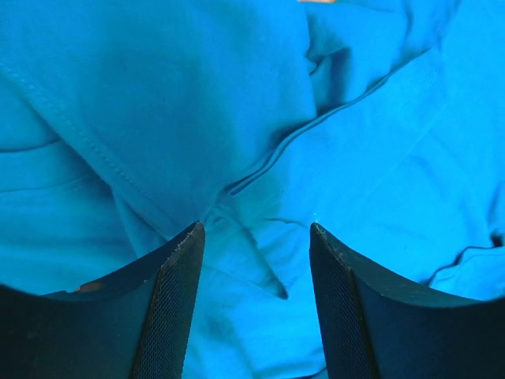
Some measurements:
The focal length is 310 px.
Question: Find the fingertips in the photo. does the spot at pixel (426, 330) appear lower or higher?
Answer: lower

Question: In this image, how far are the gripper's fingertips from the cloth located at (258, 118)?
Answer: approximately 0.056 metres

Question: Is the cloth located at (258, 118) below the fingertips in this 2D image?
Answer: no

